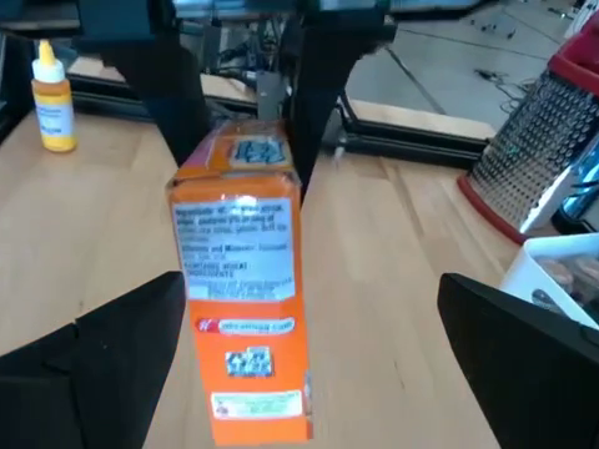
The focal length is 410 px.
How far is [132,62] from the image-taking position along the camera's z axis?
12.7 centimetres

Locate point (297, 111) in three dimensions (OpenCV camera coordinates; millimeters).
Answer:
(-1, -40, 142)

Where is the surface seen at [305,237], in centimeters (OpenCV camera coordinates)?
(0.5, 1.4, 42.9)

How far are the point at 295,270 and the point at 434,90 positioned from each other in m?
3.45

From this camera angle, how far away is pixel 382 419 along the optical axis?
0.30 m

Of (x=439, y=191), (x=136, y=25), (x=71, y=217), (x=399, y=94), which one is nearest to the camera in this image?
(x=136, y=25)

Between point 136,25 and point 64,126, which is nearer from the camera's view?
point 136,25

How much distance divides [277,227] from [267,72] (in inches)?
24.04

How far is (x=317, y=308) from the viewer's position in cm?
35.9

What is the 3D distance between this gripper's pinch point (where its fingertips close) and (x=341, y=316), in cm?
26.0

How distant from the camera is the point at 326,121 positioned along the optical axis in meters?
0.14

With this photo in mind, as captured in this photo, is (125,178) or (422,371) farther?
(125,178)

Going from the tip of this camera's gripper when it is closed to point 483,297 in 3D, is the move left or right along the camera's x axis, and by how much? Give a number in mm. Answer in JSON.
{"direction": "right", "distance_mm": 35}

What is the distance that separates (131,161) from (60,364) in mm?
438

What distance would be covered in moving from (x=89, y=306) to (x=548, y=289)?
36.5 cm

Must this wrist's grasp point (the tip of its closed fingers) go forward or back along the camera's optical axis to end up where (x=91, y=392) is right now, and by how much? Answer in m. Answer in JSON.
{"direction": "back", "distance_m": 0.047}

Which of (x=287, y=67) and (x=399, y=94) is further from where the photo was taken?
(x=399, y=94)

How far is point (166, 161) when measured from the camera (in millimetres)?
472

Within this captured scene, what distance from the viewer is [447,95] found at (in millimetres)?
3193

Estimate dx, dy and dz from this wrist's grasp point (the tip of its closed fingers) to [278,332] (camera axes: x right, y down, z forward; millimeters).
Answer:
(-12, 19, 29)

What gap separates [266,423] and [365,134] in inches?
20.23

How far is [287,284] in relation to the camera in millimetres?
131

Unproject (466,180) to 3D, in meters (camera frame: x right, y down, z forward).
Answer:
(0.232, -0.062, 0.580)

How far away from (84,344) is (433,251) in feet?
1.43

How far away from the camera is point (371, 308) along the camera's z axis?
375mm

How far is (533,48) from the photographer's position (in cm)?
402.0

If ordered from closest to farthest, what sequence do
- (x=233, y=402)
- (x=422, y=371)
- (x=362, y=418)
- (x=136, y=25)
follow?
(x=136, y=25)
(x=233, y=402)
(x=362, y=418)
(x=422, y=371)
